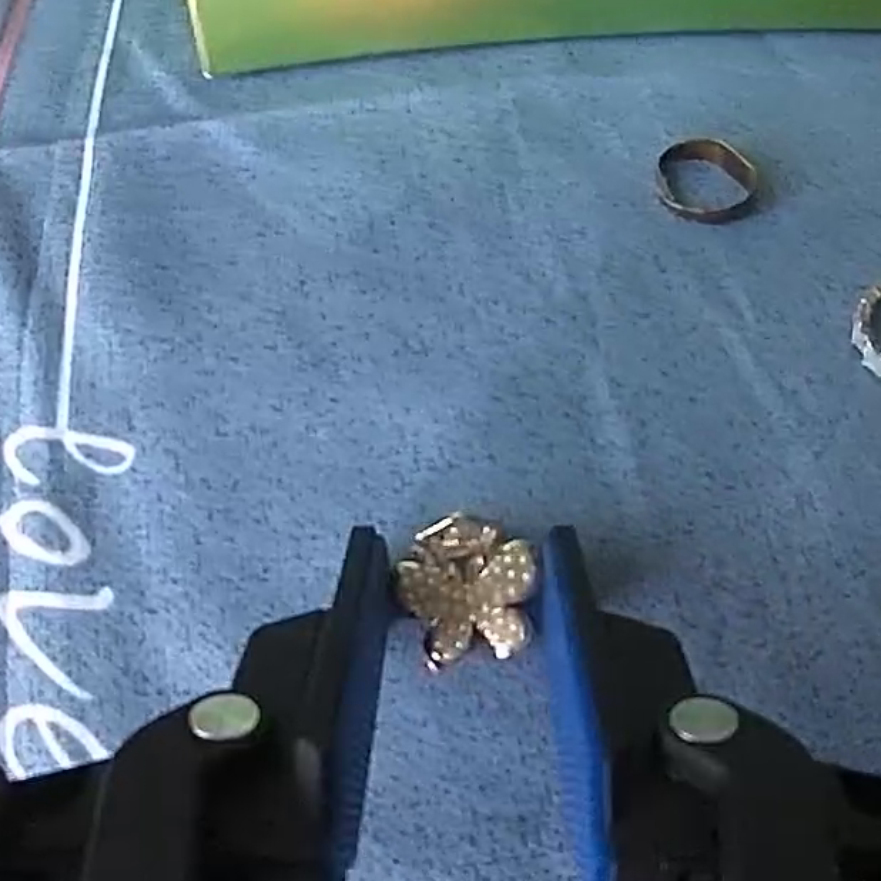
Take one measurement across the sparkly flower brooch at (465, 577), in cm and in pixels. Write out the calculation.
Real span ≈ 2.0 cm
Endpoints: (456, 514), (476, 643)
Span in the image = √((476 - 456)² + (643 - 514)²) = 131 px
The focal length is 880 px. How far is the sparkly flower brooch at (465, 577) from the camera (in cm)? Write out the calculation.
Depth = focal length · real span / span in the image = 880 · 2.0 / 131 = 13.4 cm
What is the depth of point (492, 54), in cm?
19.9
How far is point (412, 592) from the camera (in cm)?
12.4
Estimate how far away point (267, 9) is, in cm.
17.9
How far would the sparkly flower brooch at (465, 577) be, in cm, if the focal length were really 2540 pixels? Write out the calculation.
Depth = focal length · real span / span in the image = 2540 · 2.0 / 131 = 38.8 cm
